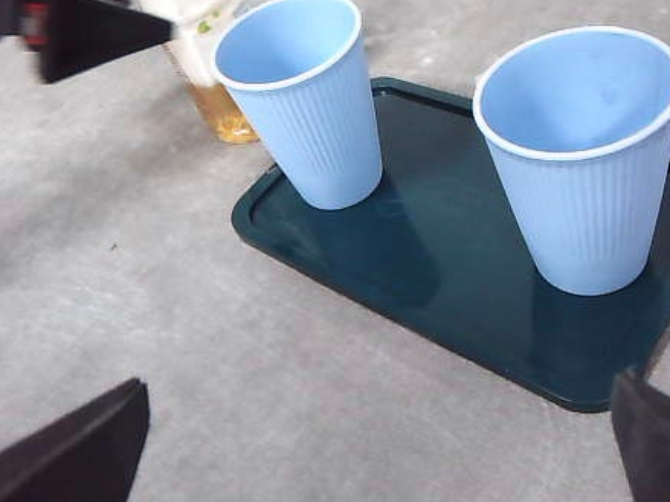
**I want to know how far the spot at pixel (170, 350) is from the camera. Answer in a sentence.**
The distance between the lens and the spot at pixel (170, 350) is 403 mm.

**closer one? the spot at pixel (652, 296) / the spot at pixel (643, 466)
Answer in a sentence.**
Of the spot at pixel (652, 296) and the spot at pixel (643, 466), nearest the camera position is the spot at pixel (643, 466).

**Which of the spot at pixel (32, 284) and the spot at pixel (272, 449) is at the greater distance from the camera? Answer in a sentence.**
Looking at the spot at pixel (32, 284) and the spot at pixel (272, 449), the one further back is the spot at pixel (32, 284).

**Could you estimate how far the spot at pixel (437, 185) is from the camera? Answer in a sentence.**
Relative to the camera, the spot at pixel (437, 185) sits at a depth of 415 mm.

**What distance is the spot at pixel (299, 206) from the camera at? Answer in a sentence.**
In this image, the depth of the spot at pixel (299, 206) is roughly 440 mm.

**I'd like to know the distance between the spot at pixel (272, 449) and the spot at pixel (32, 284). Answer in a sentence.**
The segment joining the spot at pixel (272, 449) and the spot at pixel (32, 284) has a length of 229 mm.

